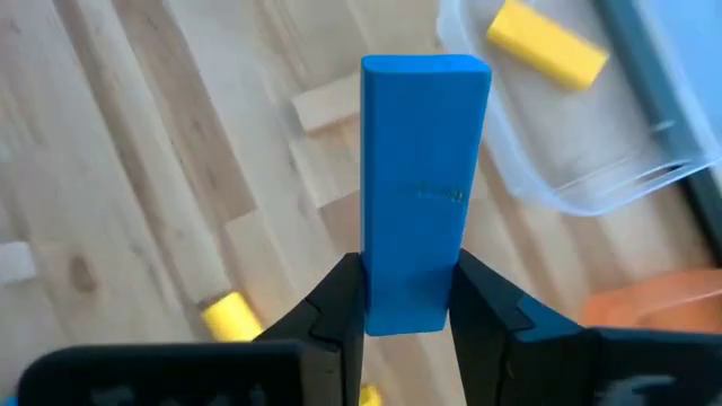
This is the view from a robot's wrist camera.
Can I get the width of the blue bar (millimeters)? Answer in a sentence.
Answer: I'd estimate 25 mm.
How far is the blue bar from me, looking through this camera (millimeters)? Answer in a sentence.
Answer: I'd estimate 81 mm.
